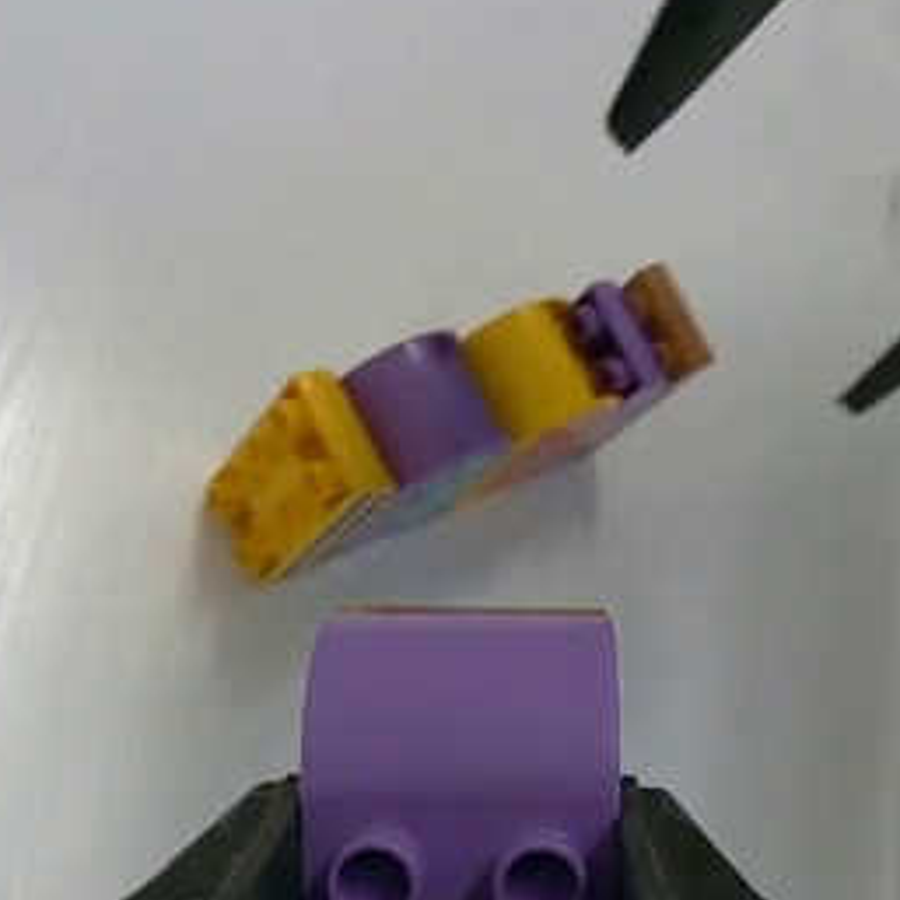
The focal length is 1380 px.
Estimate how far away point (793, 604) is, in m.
0.448
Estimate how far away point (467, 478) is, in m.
0.360
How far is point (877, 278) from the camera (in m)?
0.520
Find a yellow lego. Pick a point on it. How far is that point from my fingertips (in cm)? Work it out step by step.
Where the fingertips would meet: at (462, 824), depth ≈ 14.9 cm
Yellow lego: at (306, 474), depth ≈ 31.8 cm
Ahead = object depth - fingertip depth = 31.8 - 14.9 = 16.9 cm
Right of the fingertips ≈ -4.4 cm
Down from the fingertips ≈ -6.0 cm
Total distance = √(ahead² + right² + down²) = √(16.9² + (-4.4)² + (-6.0)²) = 18.5 cm
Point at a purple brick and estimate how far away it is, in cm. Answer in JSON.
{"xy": [460, 730], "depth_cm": 13.7}
